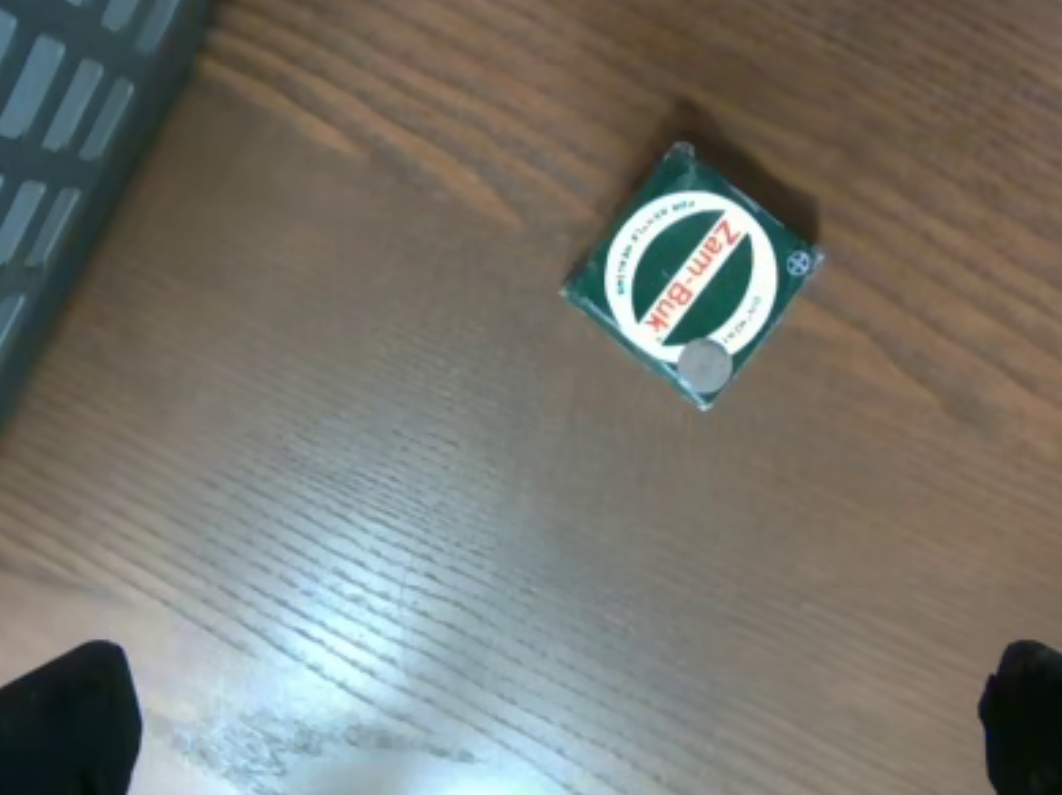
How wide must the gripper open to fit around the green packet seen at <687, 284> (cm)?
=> 6.0
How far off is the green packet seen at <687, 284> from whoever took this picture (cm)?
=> 28.9
